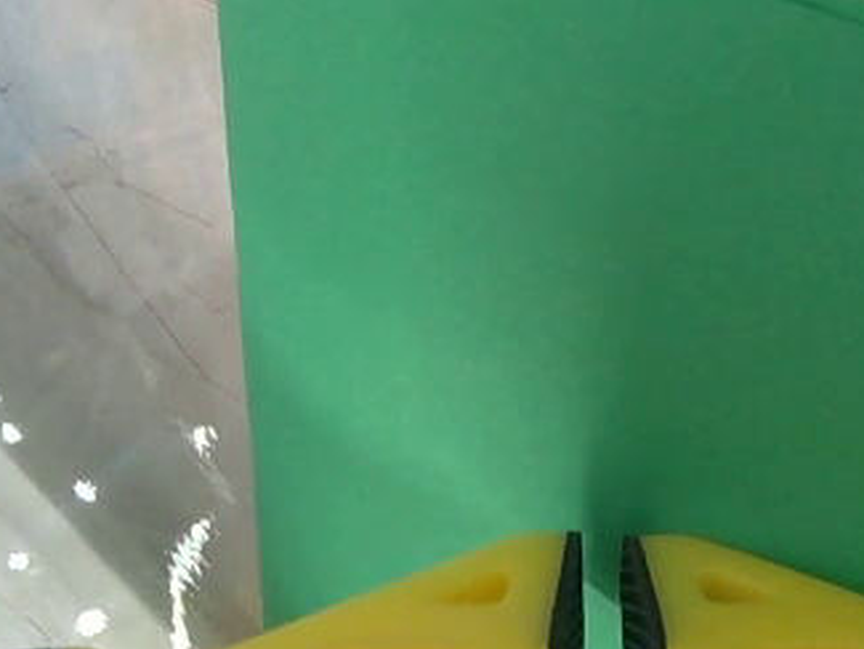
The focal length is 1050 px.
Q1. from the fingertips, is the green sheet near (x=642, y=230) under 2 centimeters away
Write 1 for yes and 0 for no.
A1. 0

